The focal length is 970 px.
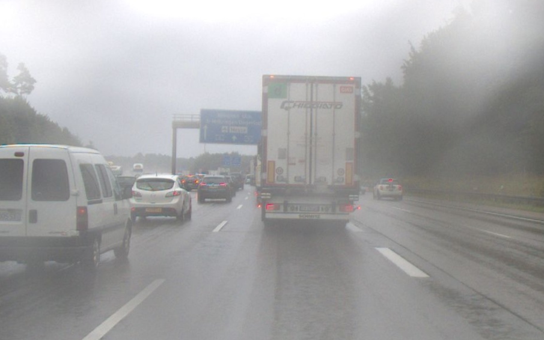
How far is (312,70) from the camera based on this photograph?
2527cm

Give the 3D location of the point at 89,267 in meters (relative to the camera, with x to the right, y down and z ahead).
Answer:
(-2.59, 1.32, 13.95)

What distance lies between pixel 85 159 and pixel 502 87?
215 feet

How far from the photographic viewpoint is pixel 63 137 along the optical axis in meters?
14.0

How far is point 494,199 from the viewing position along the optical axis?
6636cm

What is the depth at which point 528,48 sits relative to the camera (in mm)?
72050

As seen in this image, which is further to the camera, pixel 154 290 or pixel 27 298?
pixel 27 298

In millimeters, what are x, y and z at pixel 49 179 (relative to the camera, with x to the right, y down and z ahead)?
(-3176, 133, 14041)

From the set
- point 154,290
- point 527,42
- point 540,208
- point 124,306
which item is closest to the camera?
point 124,306

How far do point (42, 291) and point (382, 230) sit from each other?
12818 mm

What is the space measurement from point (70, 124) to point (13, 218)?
152 cm

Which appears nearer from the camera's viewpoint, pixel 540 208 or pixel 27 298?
pixel 27 298

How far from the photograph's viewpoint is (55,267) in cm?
1386

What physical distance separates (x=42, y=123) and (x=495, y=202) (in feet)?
172

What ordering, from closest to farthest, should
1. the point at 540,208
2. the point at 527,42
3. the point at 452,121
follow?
1. the point at 452,121
2. the point at 540,208
3. the point at 527,42

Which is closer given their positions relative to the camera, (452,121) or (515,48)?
(452,121)

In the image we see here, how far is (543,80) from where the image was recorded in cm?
7431

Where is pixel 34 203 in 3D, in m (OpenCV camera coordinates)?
(-3.37, 0.46, 13.94)

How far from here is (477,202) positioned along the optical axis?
66.8 m

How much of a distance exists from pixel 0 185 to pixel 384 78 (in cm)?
1344

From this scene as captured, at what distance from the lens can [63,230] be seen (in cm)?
1391

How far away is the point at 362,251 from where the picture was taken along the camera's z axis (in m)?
25.2

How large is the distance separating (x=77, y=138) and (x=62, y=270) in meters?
1.80
